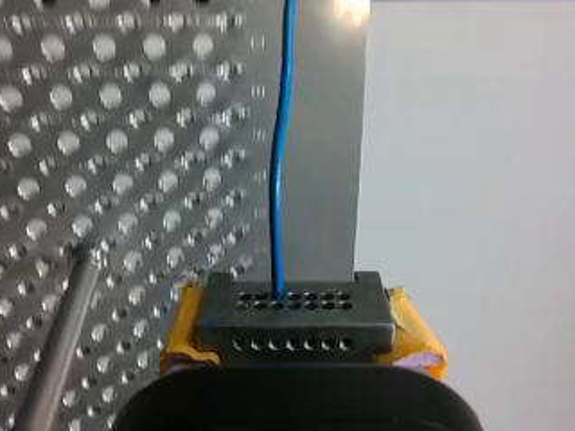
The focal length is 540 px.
**Compared with the spot at pixel column 263, row 124, is the slim grey metal upright post at column 63, row 345 closer to the camera? True or false?**
true

**How far does the slim grey metal upright post at column 63, row 345 sit from the spot at pixel column 311, row 36, in centimetres? Number only.**
15.9

**How far from the camera would you say the spot at pixel column 139, row 273 is, in centimetres? Number only.**
26.4

**Find the distance between the spot at pixel column 160, row 273 and the camera. [centimetres] Number only.**
26.7

**For this image, determine the depth of the spot at pixel column 311, row 36. [centimetres] Number only.**
23.7

**How far off is the spot at pixel column 63, row 112 from whoever took this picture, in centimetres? Number only.**
23.0

**what depth is the spot at pixel column 70, row 300 at
[centimetres] Number only.**
21.8

